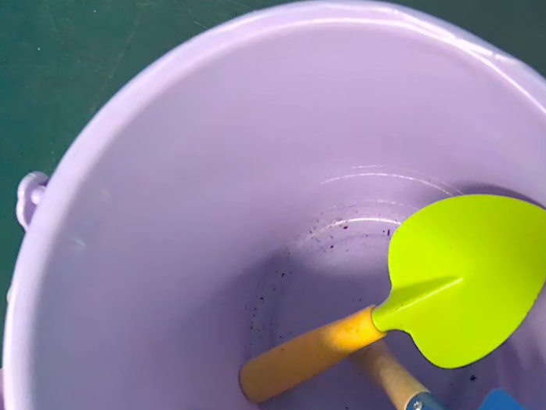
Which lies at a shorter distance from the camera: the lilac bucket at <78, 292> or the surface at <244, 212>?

lilac bucket at <78, 292>

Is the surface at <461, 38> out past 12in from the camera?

No.

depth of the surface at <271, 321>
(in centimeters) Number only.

34.3

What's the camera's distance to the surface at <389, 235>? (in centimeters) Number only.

33.6

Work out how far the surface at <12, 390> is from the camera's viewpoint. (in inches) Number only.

7.1

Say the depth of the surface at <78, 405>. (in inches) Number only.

7.8

